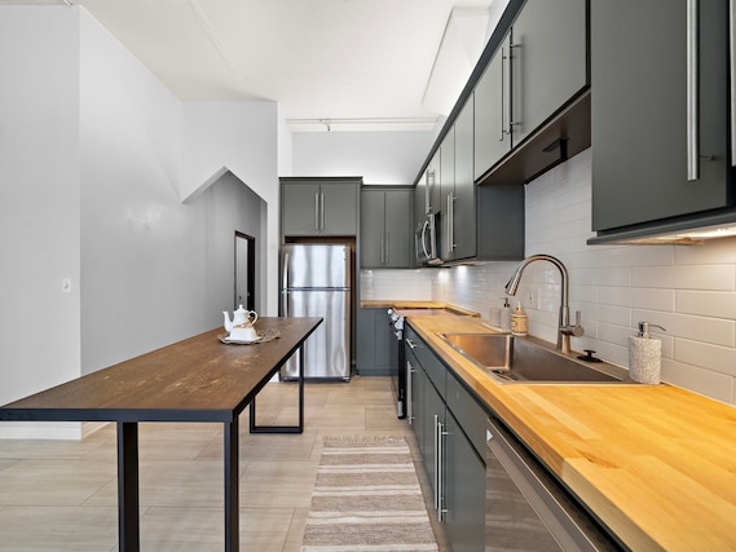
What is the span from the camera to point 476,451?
129cm

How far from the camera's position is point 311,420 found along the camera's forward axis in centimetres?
353

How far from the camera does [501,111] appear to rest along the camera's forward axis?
6.04 ft

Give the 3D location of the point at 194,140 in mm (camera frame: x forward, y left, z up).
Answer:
(4773, 2080, 1627)

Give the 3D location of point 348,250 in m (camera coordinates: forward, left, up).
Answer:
(4.79, 0.24, 0.31)

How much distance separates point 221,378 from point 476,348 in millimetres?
1427

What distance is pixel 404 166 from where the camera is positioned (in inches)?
218

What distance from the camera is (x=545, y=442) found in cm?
80

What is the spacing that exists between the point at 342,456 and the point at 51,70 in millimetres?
3702

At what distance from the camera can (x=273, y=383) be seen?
4698mm

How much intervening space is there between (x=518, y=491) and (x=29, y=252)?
3764mm

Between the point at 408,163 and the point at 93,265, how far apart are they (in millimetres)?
3895

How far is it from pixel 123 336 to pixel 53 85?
2.12 m

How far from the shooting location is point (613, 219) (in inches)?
39.8

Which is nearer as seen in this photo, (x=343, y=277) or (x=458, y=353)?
(x=458, y=353)

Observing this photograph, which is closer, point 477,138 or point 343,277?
point 477,138

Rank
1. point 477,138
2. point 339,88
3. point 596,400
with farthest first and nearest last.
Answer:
1. point 339,88
2. point 477,138
3. point 596,400

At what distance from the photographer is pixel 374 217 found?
205 inches

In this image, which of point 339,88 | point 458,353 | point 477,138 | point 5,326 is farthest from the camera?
point 339,88

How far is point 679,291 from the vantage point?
122 centimetres

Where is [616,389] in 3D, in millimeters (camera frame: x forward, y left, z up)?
(1188, -731, -336)

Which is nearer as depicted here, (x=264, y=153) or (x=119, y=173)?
(x=119, y=173)

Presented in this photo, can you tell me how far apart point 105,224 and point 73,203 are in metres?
0.32
